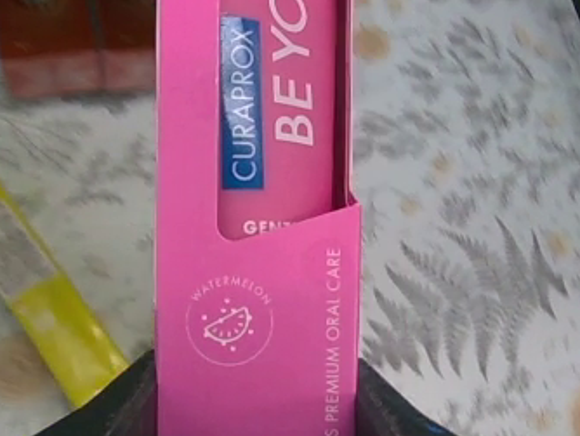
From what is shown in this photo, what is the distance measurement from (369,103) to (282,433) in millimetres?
382

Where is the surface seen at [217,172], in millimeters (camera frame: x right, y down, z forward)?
(-13, -8, 126)

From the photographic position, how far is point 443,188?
470 millimetres

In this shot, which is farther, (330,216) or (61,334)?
(61,334)

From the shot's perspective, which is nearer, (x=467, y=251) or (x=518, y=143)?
(x=467, y=251)

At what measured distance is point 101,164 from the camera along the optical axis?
1.405 ft

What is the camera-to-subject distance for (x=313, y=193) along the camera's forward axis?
0.135 meters

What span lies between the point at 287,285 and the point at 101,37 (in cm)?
31.8

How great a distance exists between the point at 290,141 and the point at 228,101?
0.014 meters

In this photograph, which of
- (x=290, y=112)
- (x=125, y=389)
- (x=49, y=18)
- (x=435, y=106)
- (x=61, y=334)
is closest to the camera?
(x=125, y=389)

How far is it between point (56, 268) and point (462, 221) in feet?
0.864

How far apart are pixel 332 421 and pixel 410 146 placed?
1.218 ft

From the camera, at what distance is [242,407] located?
4.79 inches

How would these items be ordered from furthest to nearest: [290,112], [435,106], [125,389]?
[435,106] → [290,112] → [125,389]

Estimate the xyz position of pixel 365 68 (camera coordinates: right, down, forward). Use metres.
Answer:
(0.052, -0.103, 0.490)

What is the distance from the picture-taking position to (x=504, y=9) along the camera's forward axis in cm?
53.2

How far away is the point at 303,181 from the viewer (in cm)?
13.4

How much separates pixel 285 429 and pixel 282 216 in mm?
40

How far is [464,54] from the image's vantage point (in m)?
0.510

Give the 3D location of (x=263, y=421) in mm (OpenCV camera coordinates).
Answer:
(-5, 37, 121)

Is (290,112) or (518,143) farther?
(518,143)

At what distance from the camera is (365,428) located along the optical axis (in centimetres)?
10.8

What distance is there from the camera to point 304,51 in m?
0.138
